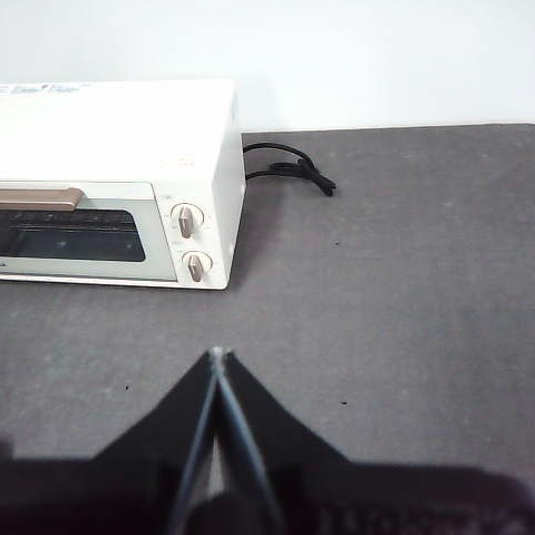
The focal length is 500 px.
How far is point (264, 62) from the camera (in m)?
0.820
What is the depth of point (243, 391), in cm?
10.5
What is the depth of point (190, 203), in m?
0.534
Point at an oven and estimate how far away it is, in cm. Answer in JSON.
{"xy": [79, 178], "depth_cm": 52.6}
